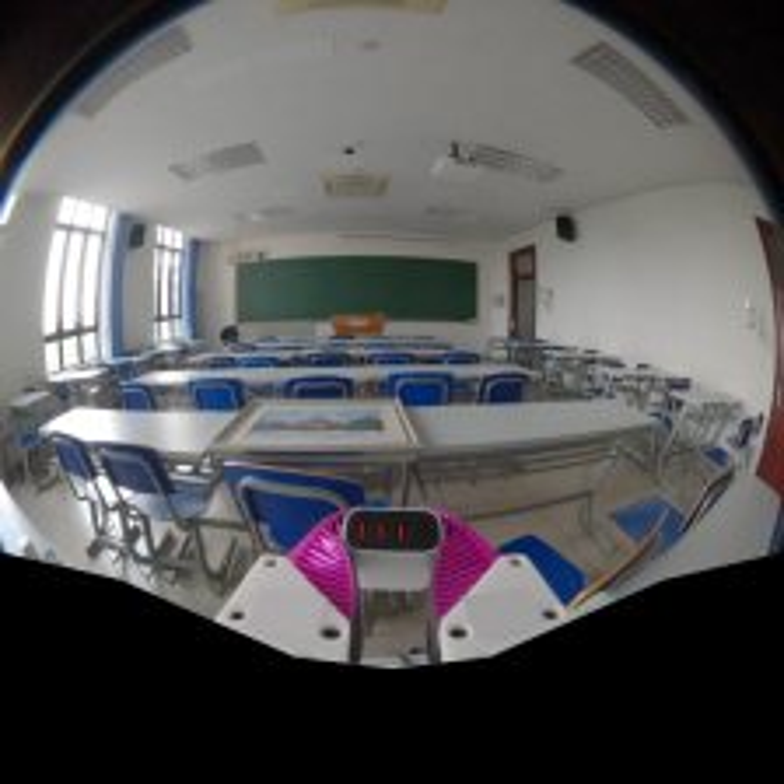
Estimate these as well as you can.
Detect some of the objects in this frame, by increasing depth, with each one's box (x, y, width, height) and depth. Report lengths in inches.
blue chair: [497, 536, 87, 70], 26.3 in
blue chair: [119, 382, 39, 28], 55.3 in
blue chair: [284, 374, 70, 25], 61.7 in
blue chair: [189, 378, 56, 35], 63.9 in
blue chair: [388, 371, 67, 35], 68.0 in
blue chair: [476, 374, 52, 32], 69.8 in
white projector: [434, 158, 49, 24], 95.8 in
black speaker: [556, 217, 22, 25], 155.6 in
blue curtain: [182, 238, 18, 102], 197.9 in
wooden podium: [332, 315, 53, 21], 204.5 in
brown door: [508, 245, 28, 95], 227.4 in
green chalkboard: [234, 256, 242, 66], 260.1 in

